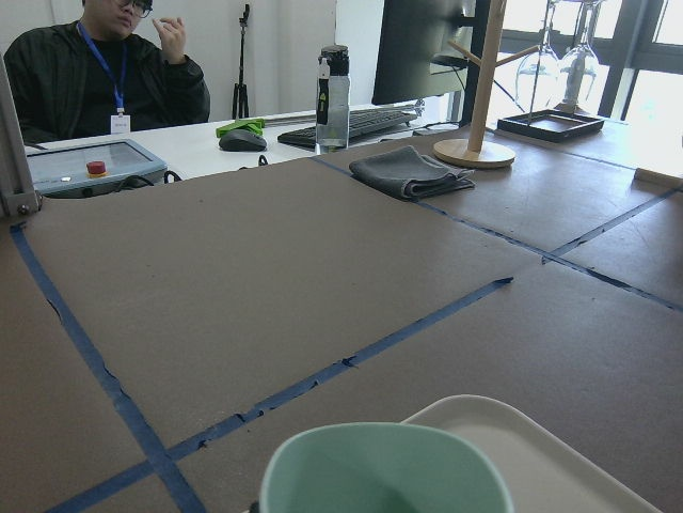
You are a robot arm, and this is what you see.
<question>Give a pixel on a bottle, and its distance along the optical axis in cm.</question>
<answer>(x=332, y=96), 98.2 centimetres</answer>
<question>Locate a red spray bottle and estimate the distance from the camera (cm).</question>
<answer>I can't answer that: there isn't a red spray bottle in the photo.</answer>
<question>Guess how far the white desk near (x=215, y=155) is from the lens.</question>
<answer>That's 109.4 centimetres.</answer>
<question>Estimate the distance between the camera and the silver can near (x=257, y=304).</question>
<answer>I don't see the silver can anywhere in the frame.</answer>
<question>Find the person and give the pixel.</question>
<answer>(x=100, y=74)</answer>
